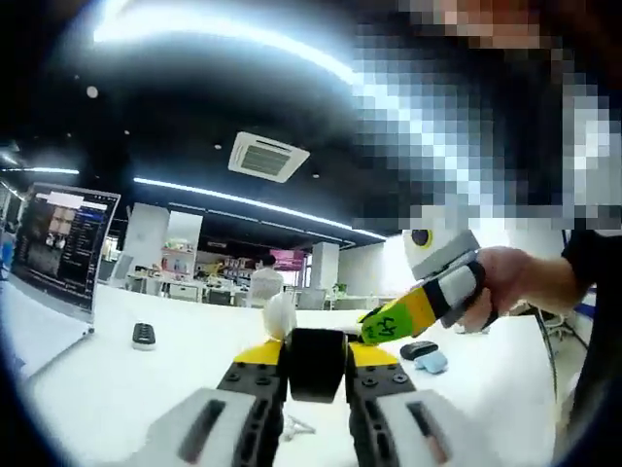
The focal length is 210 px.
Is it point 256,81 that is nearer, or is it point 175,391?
point 175,391

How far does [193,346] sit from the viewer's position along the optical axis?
0.998 feet

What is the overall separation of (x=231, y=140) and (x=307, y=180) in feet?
4.545

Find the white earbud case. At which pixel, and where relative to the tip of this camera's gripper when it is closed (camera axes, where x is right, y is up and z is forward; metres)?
[279, 316], offset (-0.016, 0.013, -0.022)

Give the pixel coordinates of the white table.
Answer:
(107,384)

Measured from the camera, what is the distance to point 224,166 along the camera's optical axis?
2.780 meters

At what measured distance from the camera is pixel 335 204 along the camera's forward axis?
3.997 meters

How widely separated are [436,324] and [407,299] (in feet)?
2.581

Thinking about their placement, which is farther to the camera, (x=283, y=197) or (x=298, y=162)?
(x=283, y=197)

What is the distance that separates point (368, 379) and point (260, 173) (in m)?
3.048

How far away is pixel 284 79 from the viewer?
55.21 inches

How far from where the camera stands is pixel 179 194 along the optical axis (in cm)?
369.3

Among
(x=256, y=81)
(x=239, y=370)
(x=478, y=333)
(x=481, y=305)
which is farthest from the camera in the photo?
(x=256, y=81)

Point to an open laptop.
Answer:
(63,248)

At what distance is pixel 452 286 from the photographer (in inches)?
4.53

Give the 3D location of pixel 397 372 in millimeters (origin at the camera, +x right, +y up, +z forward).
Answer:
(35, -53, 69)

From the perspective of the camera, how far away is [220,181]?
3.185 metres

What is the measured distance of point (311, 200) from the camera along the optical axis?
153.77 inches

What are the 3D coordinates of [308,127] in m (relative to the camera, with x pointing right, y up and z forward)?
(-0.075, 1.357, 2.072)

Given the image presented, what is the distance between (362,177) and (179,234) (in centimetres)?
345.3
